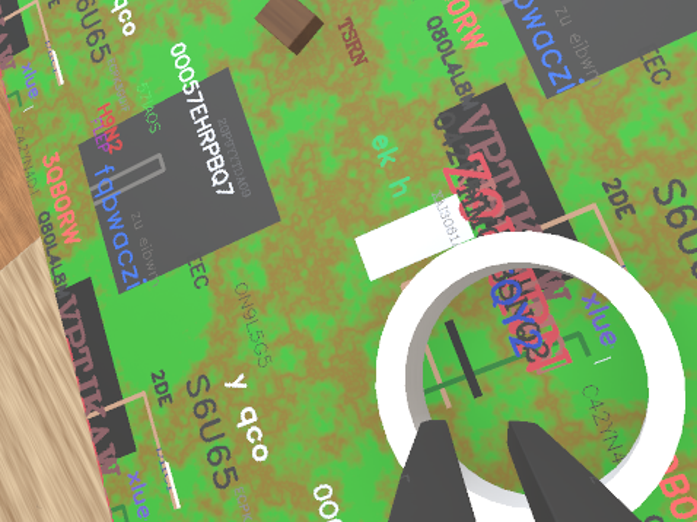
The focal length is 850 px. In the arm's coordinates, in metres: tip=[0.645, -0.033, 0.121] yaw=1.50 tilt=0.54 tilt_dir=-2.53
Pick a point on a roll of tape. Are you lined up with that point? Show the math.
Roll of tape: at (512, 255)
Spot straight below the gripper: (583, 375)
Error right in the image ≈ -0.020 m
Error up in the image ≈ 0.038 m
Image right, in the arm's axes = (cos(yaw), sin(yaw)) = (cos(1.50), sin(1.50)) = (0.071, 0.997)
Image up, in the arm's axes = (-sin(yaw), cos(yaw)) = (-0.997, 0.071)
Move = error right × image right + error up × image up = -0.020 × (0.071, 0.997) + 0.038 × (-0.997, 0.071) = (-0.039, -0.017) m
Target = tip + move = (0.645, -0.033) + (-0.039, -0.017) = (0.606, -0.050) m
Distance to move = √((-0.039)² + (-0.017)²) = 0.043 m
Lined up (within 0.02 m)? 0.043 ≥ 0.02, so no
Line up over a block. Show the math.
Block: at (289, 21)
Spot straight below the gripper: (583, 375)
Error right in the image ≈ -0.106 m
Error up in the image ≈ 0.135 m
Image right, in the arm's axes = (cos(yaw), sin(yaw)) = (cos(1.50), sin(1.50)) = (0.071, 0.997)
Image up, in the arm's axes = (-sin(yaw), cos(yaw)) = (-0.997, 0.071)
Move = error right × image right + error up × image up = -0.106 × (0.071, 0.997) + 0.135 × (-0.997, 0.071) = (-0.142, -0.096) m
Target = tip + move = (0.645, -0.033) + (-0.142, -0.096) = (0.503, -0.129) m
Distance to move = √((-0.142)² + (-0.096)²) = 0.171 m
Lined up before moving (within 0.02 m)? 0.171 ≥ 0.02, so no
